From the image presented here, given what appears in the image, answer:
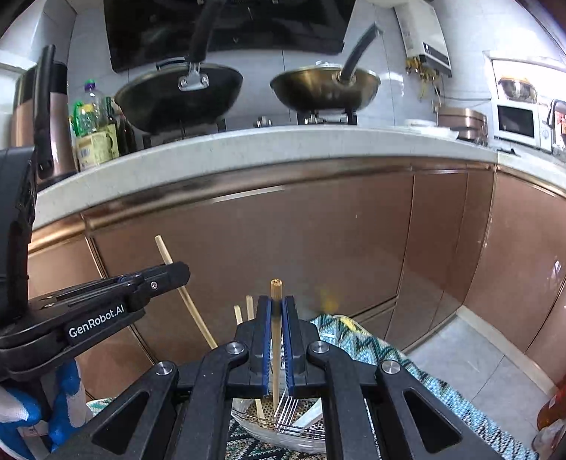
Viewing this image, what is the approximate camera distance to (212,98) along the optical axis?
42.0 centimetres

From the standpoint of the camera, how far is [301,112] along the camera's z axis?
61.4 cm

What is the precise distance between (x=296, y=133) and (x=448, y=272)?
67.8 centimetres

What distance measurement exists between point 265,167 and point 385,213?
0.246 metres

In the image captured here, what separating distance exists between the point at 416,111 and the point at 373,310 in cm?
118.9

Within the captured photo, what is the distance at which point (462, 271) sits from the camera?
67.1 centimetres

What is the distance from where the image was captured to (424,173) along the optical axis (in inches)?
16.24

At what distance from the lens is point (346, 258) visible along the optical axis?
1.323 feet

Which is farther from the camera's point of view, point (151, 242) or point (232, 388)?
point (151, 242)

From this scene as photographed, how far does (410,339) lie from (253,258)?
72.3cm

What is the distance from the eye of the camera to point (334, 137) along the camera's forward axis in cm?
30.9

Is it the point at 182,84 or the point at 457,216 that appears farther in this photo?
the point at 457,216

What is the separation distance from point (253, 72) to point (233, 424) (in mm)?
1010

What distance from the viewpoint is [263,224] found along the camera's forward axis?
32.2 centimetres

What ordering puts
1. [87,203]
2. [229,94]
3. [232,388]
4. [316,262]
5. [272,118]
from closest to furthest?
[232,388] → [87,203] → [316,262] → [229,94] → [272,118]

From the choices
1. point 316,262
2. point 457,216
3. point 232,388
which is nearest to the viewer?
point 232,388

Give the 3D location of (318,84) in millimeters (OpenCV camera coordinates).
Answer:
(92, -367, 491)

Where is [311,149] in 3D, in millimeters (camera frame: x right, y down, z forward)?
(40, -111, 303)

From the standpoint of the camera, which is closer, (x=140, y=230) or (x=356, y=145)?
(x=140, y=230)

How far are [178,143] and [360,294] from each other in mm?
432

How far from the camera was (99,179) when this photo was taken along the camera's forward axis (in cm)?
21.2

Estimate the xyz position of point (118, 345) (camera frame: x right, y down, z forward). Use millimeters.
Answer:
(-295, 203, 294)

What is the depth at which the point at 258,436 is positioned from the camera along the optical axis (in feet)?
0.635
